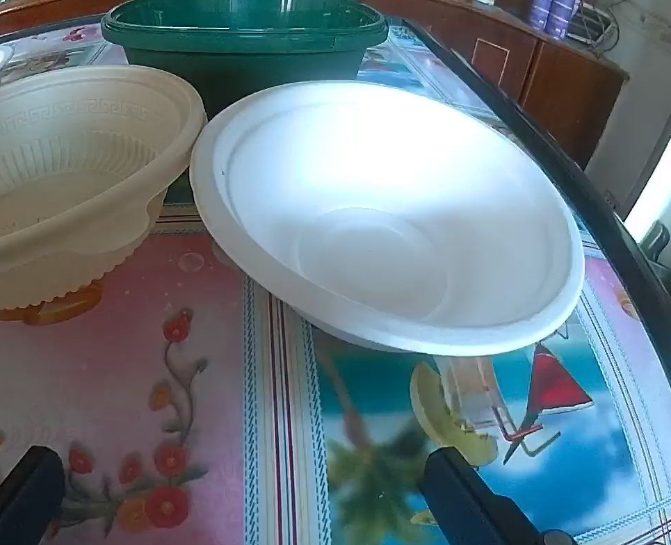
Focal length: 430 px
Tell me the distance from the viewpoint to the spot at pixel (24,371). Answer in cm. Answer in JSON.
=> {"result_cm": 11.0}
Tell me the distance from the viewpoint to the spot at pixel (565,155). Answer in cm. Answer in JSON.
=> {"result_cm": 27.8}
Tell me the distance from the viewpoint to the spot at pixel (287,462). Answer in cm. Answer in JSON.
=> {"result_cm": 11.0}
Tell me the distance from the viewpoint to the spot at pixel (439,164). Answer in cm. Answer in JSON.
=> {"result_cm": 17.6}
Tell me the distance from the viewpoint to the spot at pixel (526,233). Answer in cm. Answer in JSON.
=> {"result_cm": 15.2}
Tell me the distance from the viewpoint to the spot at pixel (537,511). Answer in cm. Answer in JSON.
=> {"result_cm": 11.1}
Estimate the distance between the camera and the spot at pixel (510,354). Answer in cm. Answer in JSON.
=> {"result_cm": 15.3}
